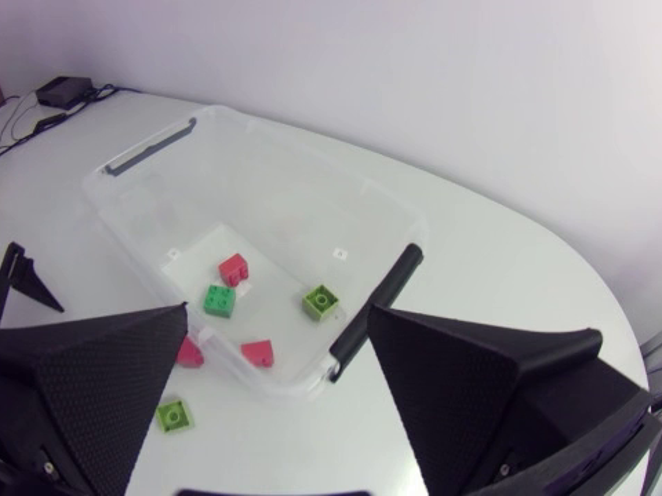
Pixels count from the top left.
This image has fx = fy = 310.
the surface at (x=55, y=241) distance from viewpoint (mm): 365
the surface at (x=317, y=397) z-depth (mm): 318
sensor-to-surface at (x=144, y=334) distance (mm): 68
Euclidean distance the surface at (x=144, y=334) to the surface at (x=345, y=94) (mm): 575
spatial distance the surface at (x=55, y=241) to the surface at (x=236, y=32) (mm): 521
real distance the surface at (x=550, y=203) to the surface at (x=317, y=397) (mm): 578
